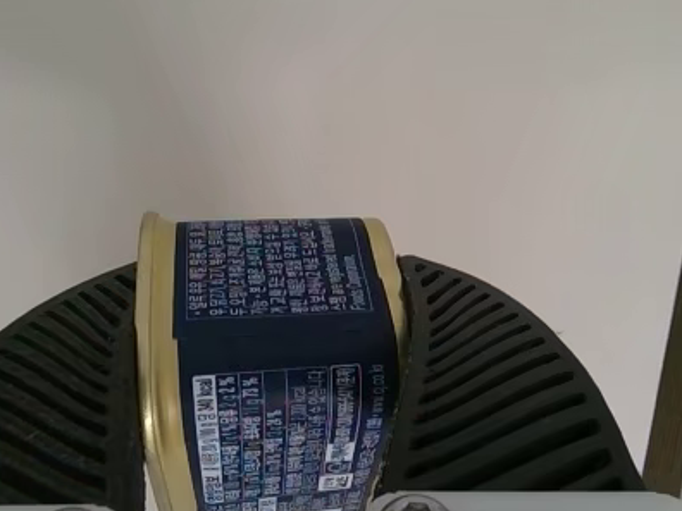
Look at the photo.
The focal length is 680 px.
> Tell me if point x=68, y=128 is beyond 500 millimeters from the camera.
No
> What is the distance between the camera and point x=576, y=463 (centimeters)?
7.8 centimeters
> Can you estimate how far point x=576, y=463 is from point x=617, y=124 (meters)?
0.227 meters
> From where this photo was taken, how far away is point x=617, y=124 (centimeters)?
27.5 centimeters
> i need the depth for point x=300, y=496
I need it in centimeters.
11.3 centimeters
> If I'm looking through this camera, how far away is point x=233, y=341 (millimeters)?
104 millimeters
